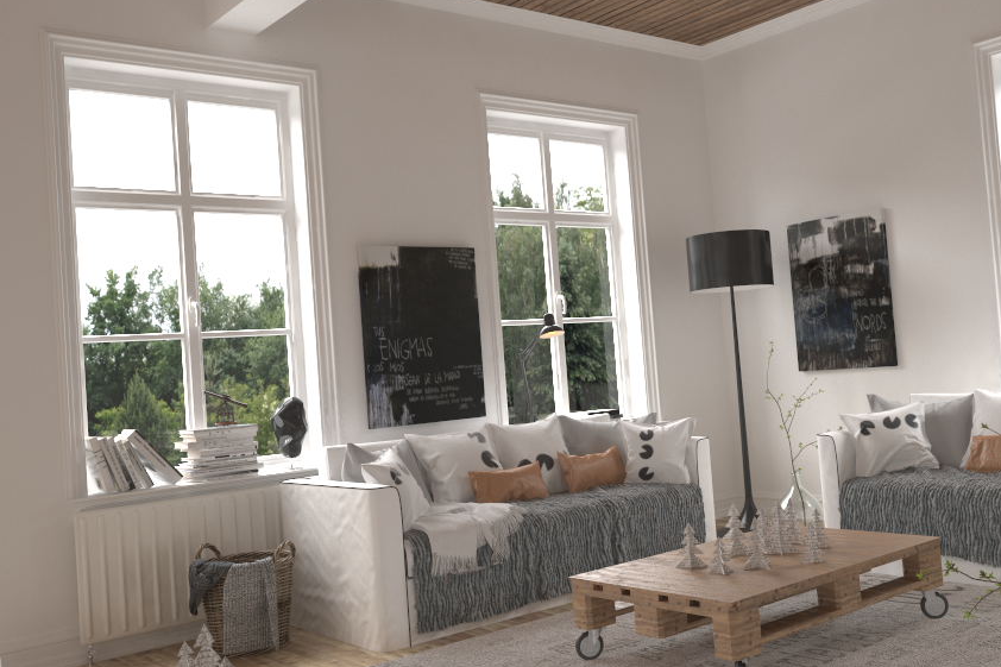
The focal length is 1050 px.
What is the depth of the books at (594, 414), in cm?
623.6
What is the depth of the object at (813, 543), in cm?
369.5
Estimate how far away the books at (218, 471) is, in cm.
476.5
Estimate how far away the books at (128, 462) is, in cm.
449.5
